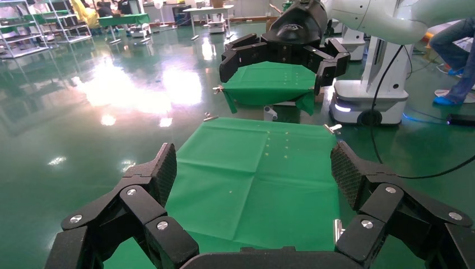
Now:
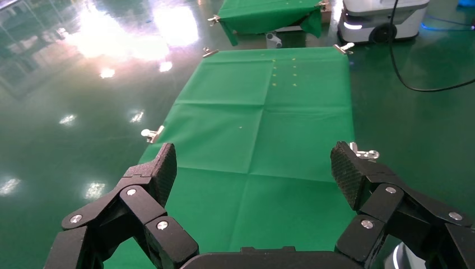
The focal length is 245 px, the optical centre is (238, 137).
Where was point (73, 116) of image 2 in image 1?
[65, 159]
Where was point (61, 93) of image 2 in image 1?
[59, 135]
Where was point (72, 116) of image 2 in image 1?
[63, 159]
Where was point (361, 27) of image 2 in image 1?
[349, 110]
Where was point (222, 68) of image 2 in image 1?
[219, 133]
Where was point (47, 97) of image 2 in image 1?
[44, 137]
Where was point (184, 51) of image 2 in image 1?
[186, 111]
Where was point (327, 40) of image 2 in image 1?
[319, 118]
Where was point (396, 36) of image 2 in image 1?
[382, 122]
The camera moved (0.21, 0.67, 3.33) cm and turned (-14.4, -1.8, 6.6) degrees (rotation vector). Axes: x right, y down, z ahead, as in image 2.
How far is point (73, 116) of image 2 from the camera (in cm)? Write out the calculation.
In image 1: (65, 159)
Lens distortion: small
With the camera's turn undone = (65, 159) rotated by (14.4, 1.8, -6.6) degrees = (76, 116)
Disparity in x = 76 - 73 = 3 px, too small to triangulate
Depth ≈ 200.5 cm
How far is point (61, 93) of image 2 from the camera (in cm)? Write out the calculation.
In image 1: (59, 135)
Lens distortion: small
With the camera's turn undone = (59, 135) rotated by (14.4, 1.8, -6.6) degrees = (64, 93)
Disparity in x = 64 - 61 = 3 px, too small to triangulate
Depth ≈ 223.8 cm
